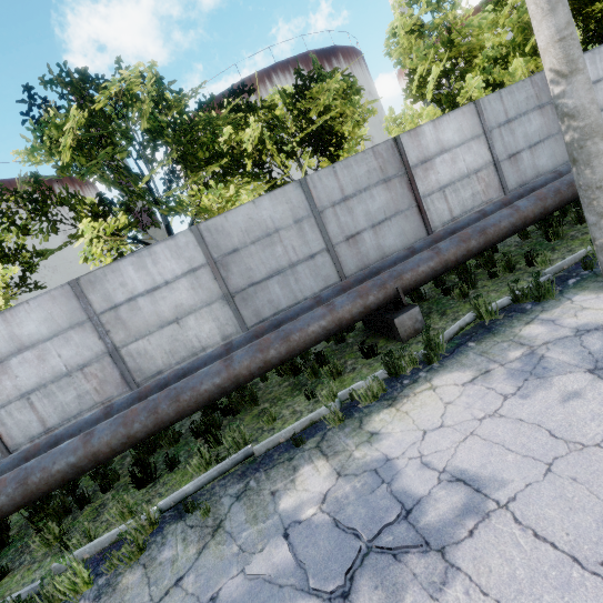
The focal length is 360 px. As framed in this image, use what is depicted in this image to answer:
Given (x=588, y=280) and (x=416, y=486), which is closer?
(x=416, y=486)

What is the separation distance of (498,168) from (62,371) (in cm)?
1269

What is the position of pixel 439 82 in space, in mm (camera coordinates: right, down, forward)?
(5057, -8090, 12926)

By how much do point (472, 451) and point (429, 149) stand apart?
851 cm

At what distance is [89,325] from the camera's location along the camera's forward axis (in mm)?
7879

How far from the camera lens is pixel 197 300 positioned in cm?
851

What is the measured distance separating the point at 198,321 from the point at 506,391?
649cm

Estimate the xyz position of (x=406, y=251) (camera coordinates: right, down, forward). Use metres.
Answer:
(2.28, -1.11, 7.79)

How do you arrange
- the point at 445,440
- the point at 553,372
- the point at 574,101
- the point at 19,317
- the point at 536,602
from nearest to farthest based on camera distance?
the point at 536,602 < the point at 445,440 < the point at 553,372 < the point at 574,101 < the point at 19,317

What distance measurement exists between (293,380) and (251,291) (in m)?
2.62

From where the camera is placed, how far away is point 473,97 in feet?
38.5

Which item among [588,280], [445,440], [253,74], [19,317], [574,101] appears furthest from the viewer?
[253,74]

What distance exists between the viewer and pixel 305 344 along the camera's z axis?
6205mm

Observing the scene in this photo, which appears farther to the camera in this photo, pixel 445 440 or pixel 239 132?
pixel 239 132

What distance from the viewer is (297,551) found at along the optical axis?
3615 millimetres

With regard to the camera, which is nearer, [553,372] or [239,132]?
[553,372]

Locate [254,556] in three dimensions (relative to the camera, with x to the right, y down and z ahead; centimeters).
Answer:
(-48, 259, 374)

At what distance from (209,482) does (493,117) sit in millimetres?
11763

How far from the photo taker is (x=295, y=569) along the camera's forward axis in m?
3.48

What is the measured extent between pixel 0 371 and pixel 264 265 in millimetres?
6201

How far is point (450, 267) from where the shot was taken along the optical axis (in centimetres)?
691

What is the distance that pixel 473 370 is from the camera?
16.9 feet

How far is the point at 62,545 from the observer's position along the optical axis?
5173mm
